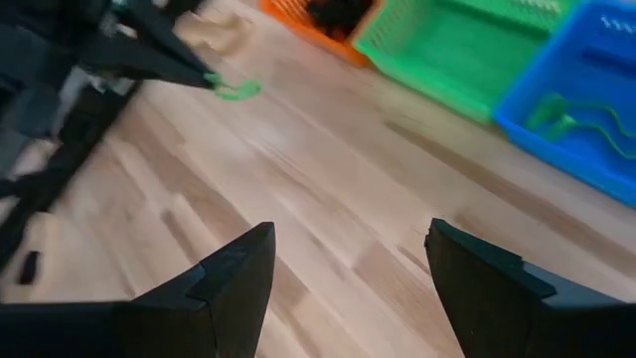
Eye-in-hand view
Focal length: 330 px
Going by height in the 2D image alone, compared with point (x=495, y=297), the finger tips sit higher.
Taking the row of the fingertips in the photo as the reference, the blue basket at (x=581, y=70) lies above it.
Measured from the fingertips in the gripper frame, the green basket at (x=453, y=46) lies 0.12 m to the right, 0.07 m up and 0.26 m forward.
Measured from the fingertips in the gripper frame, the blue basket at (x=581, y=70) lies 0.21 m to the right, 0.05 m up and 0.19 m forward.
